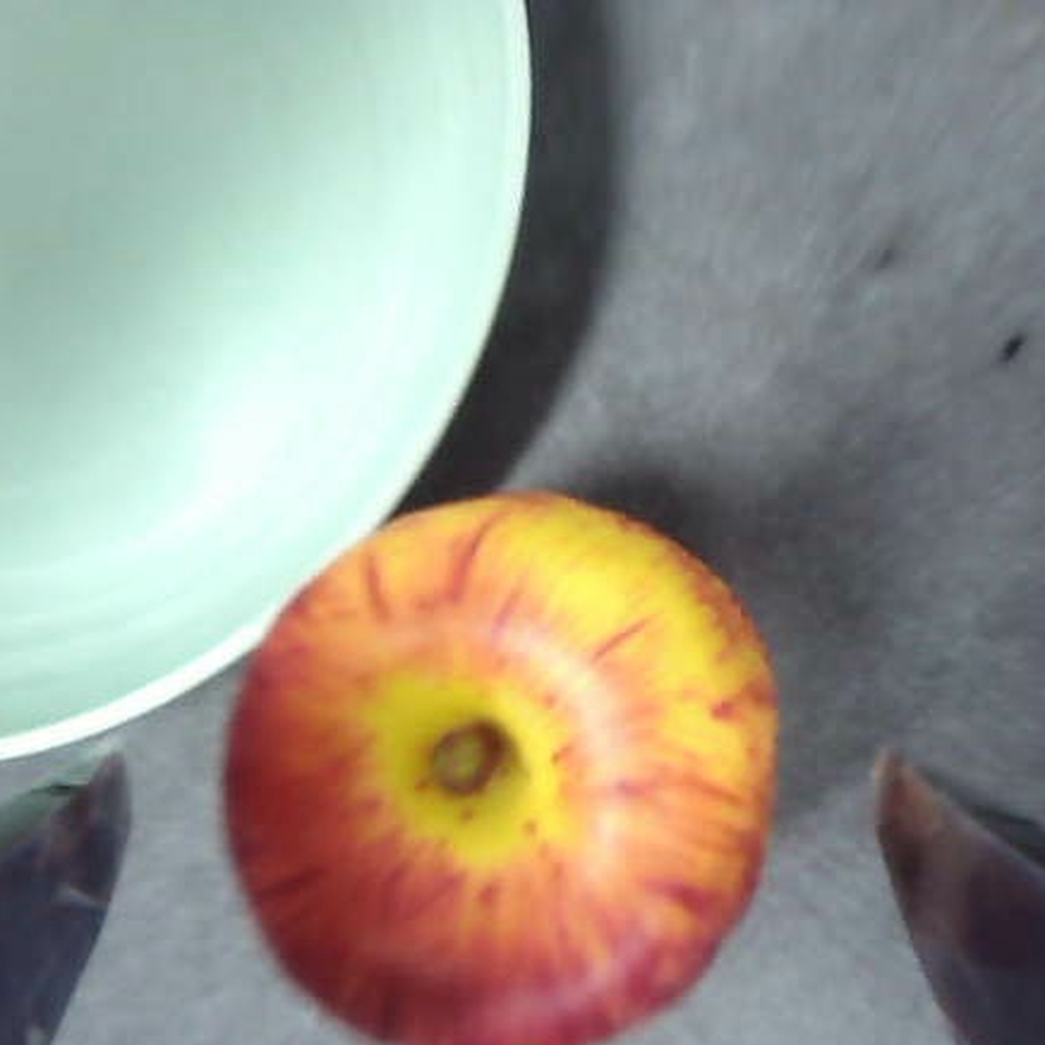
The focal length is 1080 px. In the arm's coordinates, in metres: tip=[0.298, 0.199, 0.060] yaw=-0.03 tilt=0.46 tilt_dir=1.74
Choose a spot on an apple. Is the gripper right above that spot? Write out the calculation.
Apple: at (497, 772)
Spot straight below the gripper: (509, 780)
Offset right in the picture ≈ -0.001 m
Offset up in the picture ≈ 0.002 m
Picture right, in the arm's axes = (cos(yaw), sin(yaw)) = (cos(-0.03), sin(-0.03)) = (1.000, -0.030)
Picture up, in the arm's axes = (-sin(yaw), cos(yaw)) = (0.030, 1.000)
Move = offset right · picture right + offset up · picture up = -0.001 · (1.000, -0.030) + 0.002 · (0.030, 1.000) = (-0.001, 0.002) m
Goal = tip + move = (0.298, 0.199) + (-0.001, 0.002) = (0.297, 0.201) m
Distance to move = √((-0.001)² + 0.002²) = 0.002 m
Lined up (within 0.02 m)? 0.002 < 0.02, so yes
